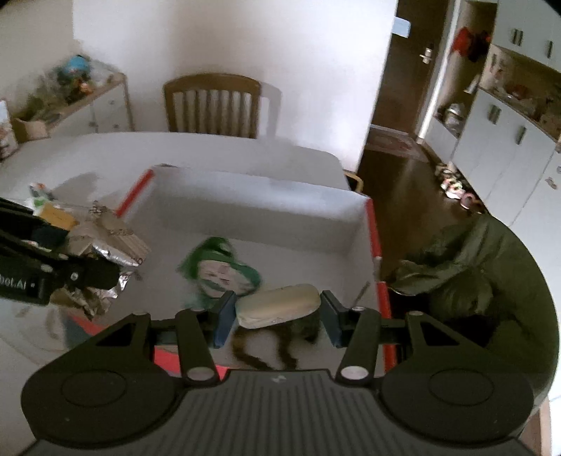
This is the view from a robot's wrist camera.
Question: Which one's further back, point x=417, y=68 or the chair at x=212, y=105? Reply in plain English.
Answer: Point x=417, y=68, it's more distant.

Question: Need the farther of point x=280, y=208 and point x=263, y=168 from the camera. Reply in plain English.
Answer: It would be point x=263, y=168.

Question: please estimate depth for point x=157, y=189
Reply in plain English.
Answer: Estimated at 0.322 m.

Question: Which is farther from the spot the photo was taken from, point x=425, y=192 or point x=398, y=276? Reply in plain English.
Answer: Looks like point x=425, y=192.

